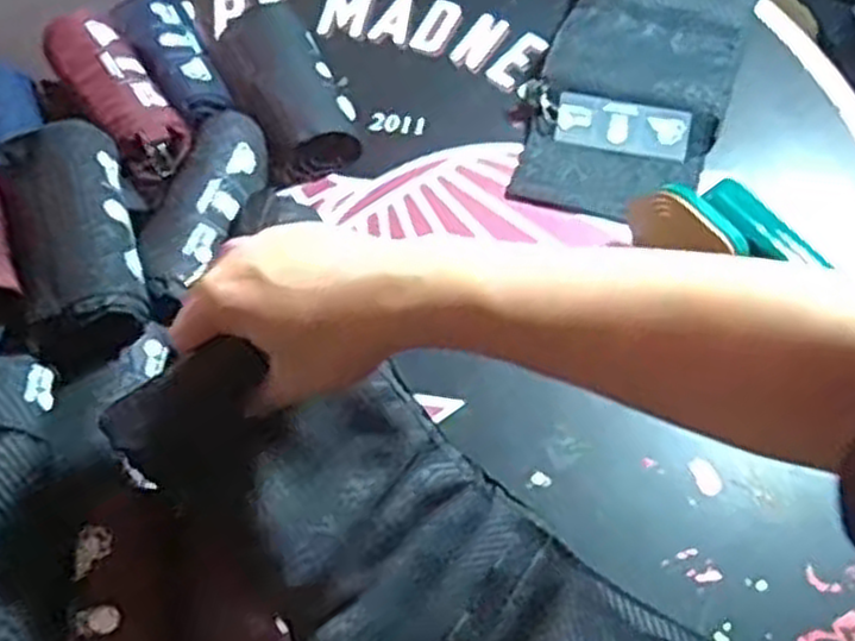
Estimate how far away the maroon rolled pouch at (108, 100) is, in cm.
66.9
